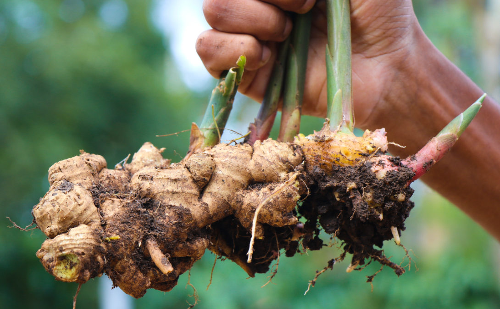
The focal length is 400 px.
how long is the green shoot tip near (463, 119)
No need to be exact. ~30 mm
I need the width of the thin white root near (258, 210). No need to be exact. ~2 mm
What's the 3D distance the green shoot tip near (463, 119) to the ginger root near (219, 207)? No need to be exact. ~119 mm
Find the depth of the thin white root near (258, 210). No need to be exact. ~180 mm
